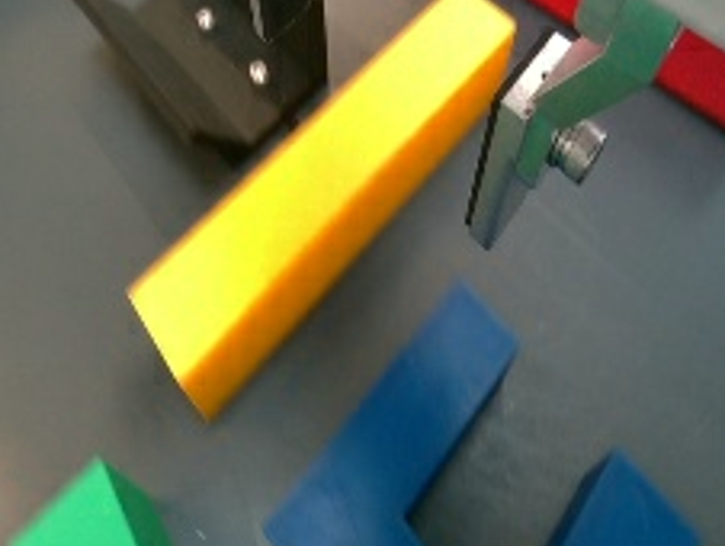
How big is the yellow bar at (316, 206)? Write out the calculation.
Physical size ≈ 19.7 cm
Edge pixels: (165, 359), (507, 16)
Apparent size = √((507 − 165)² + (359 − 16)²) = 484 px
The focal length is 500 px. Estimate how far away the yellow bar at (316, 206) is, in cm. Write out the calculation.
Depth = focal length × physical size / apparent size = 500 × 19.7 / 484 = 20.4 cm
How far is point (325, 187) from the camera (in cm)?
21.1
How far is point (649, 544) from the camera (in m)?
0.157
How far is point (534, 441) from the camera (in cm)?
20.0
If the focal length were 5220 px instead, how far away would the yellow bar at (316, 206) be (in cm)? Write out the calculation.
Depth = focal length × physical size / apparent size = 5220 × 19.7 / 484 = 212.5 cm
